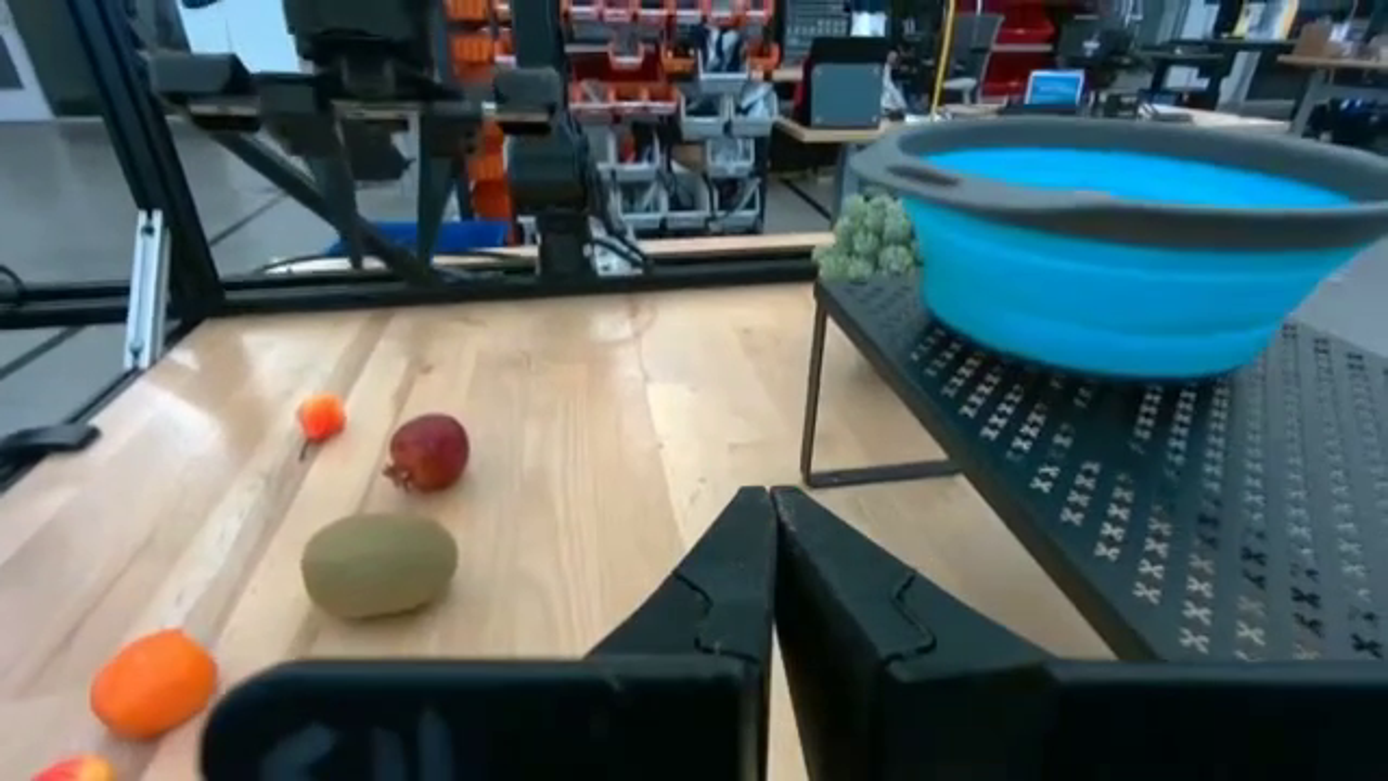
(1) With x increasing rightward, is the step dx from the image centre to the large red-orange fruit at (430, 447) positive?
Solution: no
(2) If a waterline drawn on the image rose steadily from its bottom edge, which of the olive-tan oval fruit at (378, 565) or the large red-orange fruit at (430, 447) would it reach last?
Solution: the large red-orange fruit
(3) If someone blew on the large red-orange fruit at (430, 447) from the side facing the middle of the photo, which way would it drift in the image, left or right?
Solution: left
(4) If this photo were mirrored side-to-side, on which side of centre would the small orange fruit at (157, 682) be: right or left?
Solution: right
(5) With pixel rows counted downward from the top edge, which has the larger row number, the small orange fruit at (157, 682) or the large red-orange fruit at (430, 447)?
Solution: the small orange fruit
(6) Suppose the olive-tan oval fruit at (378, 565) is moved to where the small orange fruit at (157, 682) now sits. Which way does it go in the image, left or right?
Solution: left
